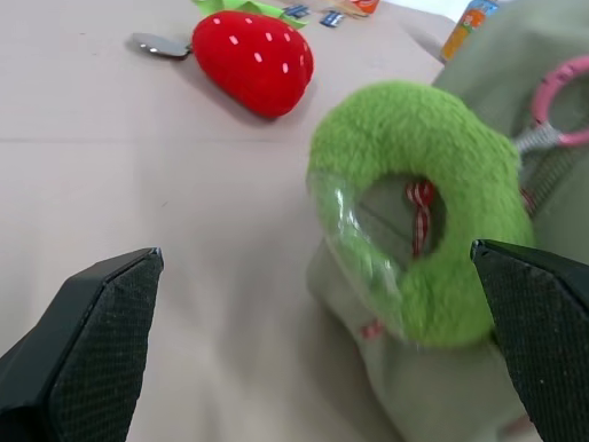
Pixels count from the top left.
Please tell me the depth of pixel (453, 189) as seen from the camera. Use a full sentence.
Pixel (453, 189) sits 5.1 inches from the camera.
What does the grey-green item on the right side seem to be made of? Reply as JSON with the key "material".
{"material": "fabric"}
how far between pixel (249, 284) and the green plush keychain at (416, 205)
Use a full sentence.
The distance from pixel (249, 284) to the green plush keychain at (416, 205) is 3.7 inches.
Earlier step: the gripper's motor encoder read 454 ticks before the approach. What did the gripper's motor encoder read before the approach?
The encoder read 454 ticks.
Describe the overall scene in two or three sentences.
A pale tabletop is seen between two dark gripper fingers. A fuzzy green ring rests against grey-green fabric on the right, near something with a pink loop handle. A red strawberry-shaped item and a metal utensil lie farther back, with some colourful items at the top edge.
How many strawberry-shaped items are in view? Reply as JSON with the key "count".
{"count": 1}
Find the depth of the green plush keychain at (416, 205). Use a full sentence.
From the lens, the green plush keychain at (416, 205) is about 5.6 inches away.
